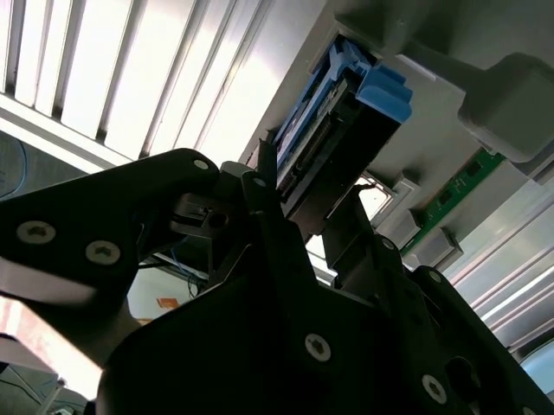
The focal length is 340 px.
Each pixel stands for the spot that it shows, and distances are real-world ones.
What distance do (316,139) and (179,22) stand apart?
178 mm

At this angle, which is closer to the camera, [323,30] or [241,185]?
[241,185]

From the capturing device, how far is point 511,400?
0.077 m

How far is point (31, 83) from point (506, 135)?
1.070 feet

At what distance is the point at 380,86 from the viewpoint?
10.0 centimetres

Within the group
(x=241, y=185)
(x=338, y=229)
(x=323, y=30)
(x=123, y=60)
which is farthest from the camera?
(x=123, y=60)

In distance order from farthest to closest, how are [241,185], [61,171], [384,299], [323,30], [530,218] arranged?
[61,171]
[530,218]
[323,30]
[241,185]
[384,299]

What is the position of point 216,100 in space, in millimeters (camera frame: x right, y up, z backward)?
(-46, 81, -265)

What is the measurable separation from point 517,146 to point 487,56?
0.144 metres

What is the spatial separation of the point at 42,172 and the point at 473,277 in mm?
1489

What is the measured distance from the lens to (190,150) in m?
0.109

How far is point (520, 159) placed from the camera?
120 millimetres

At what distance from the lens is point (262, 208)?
9.8cm

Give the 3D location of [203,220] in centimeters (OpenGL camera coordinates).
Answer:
(-2.2, -0.4, -10.5)

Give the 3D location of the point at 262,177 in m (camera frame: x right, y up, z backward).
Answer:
(-0.004, 0.009, -0.116)

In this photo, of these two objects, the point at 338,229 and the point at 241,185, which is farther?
the point at 338,229

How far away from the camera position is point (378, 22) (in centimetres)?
22.0

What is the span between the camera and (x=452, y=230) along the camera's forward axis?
0.969 feet

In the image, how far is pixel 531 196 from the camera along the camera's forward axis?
276 mm

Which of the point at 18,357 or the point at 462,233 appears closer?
the point at 18,357

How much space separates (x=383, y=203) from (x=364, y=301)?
200 millimetres

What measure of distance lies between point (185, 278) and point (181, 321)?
1.330 m

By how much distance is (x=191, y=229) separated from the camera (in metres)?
0.106
